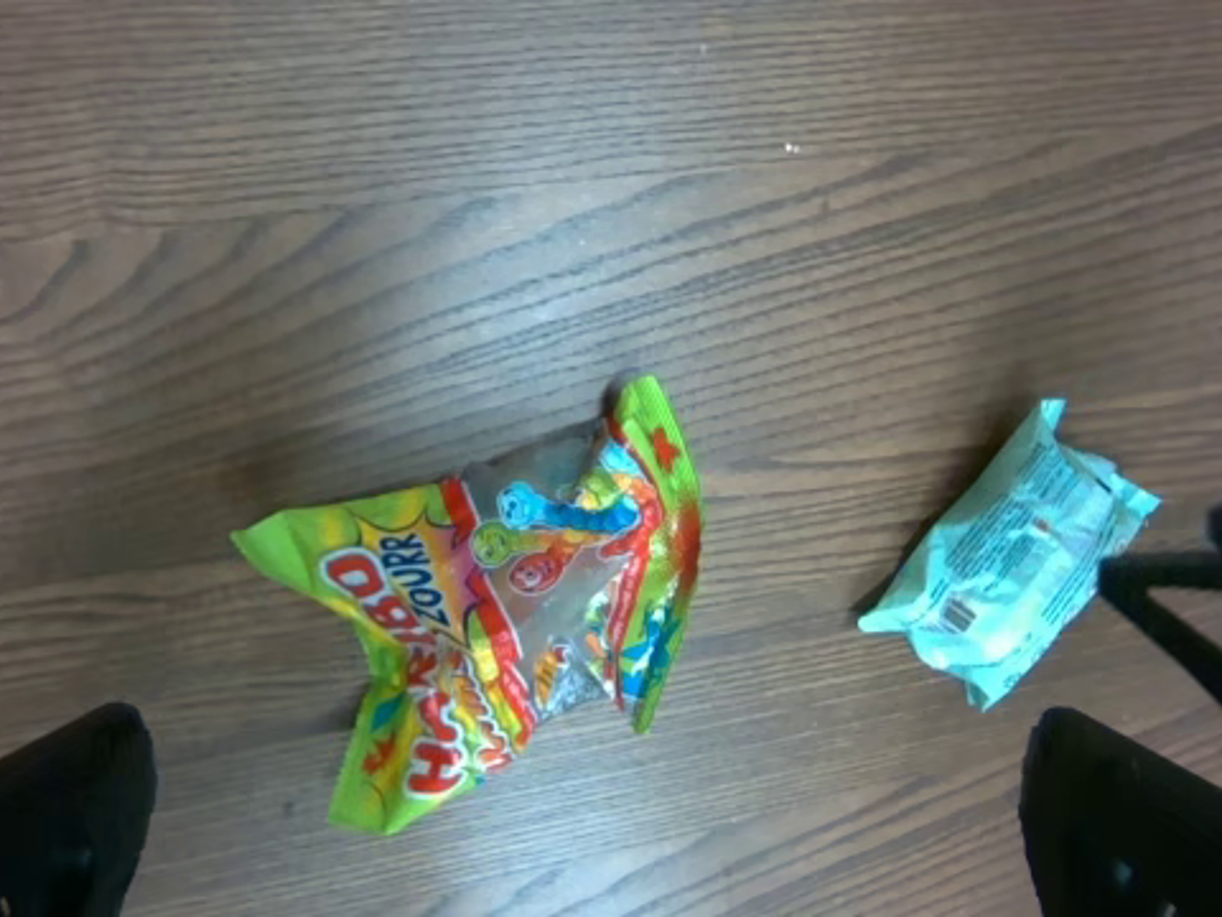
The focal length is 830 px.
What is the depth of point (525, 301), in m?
0.325
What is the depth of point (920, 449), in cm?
36.7
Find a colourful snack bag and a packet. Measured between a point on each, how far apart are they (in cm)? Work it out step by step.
Colourful snack bag: at (507, 574), depth ≈ 28.7 cm
Packet: at (994, 584), depth ≈ 34.7 cm
Offset in the image plane ≈ 20.0 cm
Depth offset = 34.7 - 28.7 = 6.0 cm
Straight-line distance = √(offset in the image plane² + depth offset²) = √(20.0² + 6.0²) = 20.9 cm
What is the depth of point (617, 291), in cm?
33.2
